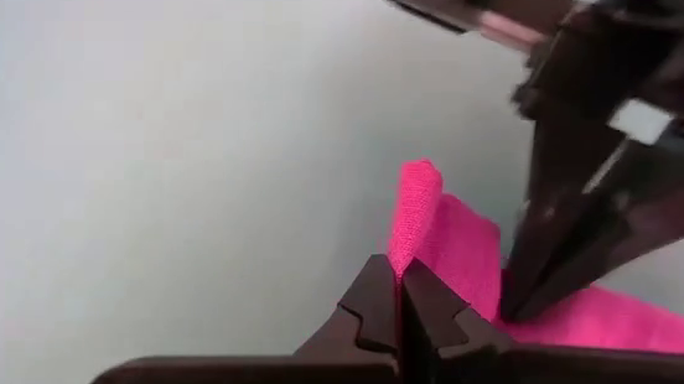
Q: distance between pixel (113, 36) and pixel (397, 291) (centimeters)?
22.9 cm.
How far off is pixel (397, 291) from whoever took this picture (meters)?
0.086 m.
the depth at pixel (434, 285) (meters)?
0.084 m.
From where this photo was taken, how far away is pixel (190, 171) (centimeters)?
19.6 cm.
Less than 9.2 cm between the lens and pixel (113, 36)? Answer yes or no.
No.
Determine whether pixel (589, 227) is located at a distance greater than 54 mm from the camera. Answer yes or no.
Yes.
